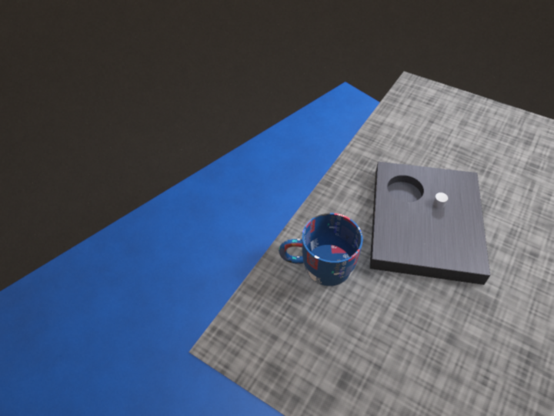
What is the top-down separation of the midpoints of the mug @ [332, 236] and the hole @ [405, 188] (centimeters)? 16.5
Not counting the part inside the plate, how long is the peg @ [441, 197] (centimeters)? 1.4
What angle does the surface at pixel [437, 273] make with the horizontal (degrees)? 90
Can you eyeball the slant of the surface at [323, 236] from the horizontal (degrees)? 82
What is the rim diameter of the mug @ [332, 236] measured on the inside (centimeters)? 7.0
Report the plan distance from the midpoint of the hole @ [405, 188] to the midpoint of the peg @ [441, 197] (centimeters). 5.1
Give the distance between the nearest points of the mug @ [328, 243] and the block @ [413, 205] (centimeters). 1.9
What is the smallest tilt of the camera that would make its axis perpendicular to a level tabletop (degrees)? 39
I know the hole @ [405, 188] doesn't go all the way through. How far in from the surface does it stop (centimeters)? 1.5
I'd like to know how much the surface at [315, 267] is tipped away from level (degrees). 88
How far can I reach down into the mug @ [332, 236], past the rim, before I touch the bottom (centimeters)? 6.2
